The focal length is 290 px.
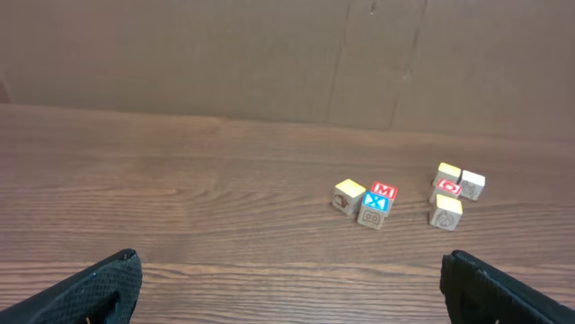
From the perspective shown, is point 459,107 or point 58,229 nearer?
point 58,229

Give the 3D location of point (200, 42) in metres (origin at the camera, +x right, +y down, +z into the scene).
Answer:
(-0.166, -0.227, 0.550)

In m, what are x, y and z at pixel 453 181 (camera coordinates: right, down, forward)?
(0.251, 0.028, 0.443)

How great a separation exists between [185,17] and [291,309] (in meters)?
0.514

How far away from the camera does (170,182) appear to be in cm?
40.0

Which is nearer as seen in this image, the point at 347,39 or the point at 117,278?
the point at 117,278

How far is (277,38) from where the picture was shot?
1.809 feet

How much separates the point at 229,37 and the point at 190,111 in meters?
0.174

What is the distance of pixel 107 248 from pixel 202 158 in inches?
7.78

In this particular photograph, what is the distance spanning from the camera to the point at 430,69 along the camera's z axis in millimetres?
599

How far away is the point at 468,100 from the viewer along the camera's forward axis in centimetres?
63.8

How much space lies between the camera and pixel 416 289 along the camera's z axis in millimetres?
291

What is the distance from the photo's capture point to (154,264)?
0.932 feet

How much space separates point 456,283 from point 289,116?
567mm

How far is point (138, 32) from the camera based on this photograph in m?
0.538

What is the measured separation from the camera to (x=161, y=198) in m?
0.368

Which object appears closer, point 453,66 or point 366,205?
point 366,205

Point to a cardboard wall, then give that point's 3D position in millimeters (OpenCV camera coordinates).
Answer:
(269, 54), at (-38, -210, 566)
